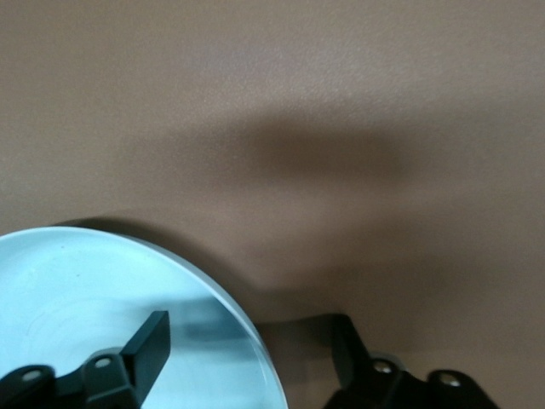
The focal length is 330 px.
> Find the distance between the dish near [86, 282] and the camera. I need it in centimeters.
That's 15.6 cm.
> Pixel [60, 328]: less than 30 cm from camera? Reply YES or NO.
YES
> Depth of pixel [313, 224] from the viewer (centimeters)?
The depth is 13.8 cm.
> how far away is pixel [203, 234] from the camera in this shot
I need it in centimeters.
14.6 cm or so.
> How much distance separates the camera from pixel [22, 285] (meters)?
Estimated at 0.161 m.
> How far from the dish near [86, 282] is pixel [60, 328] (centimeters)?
That's roughly 3.2 cm.
